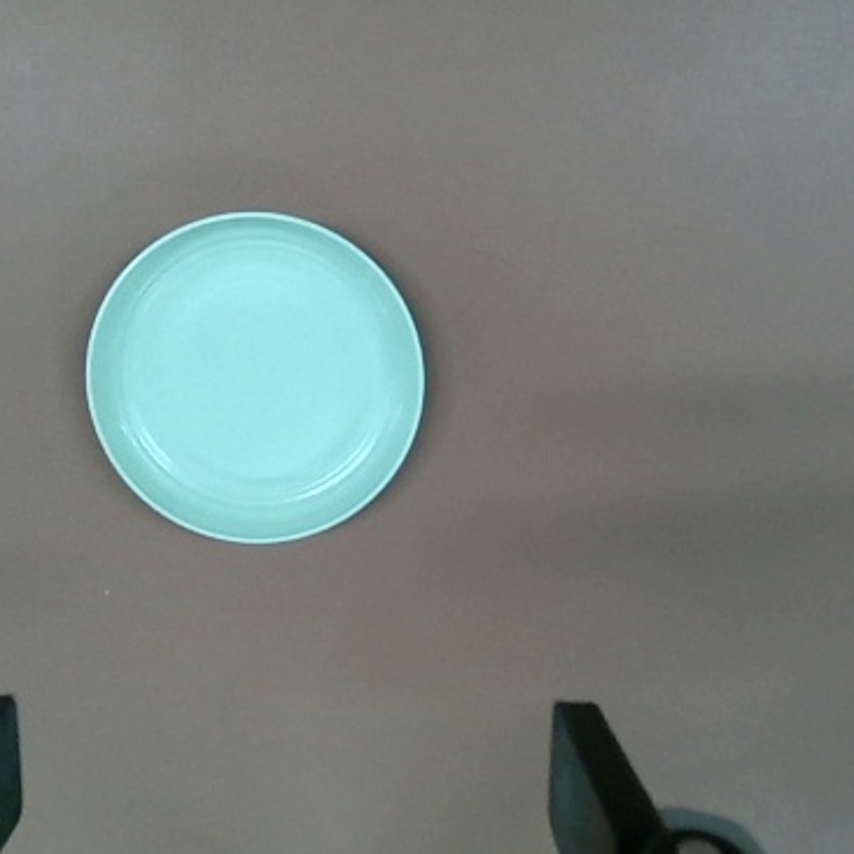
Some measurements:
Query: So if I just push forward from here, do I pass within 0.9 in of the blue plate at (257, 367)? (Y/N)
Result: N
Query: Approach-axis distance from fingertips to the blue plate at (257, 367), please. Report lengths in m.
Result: about 0.393 m
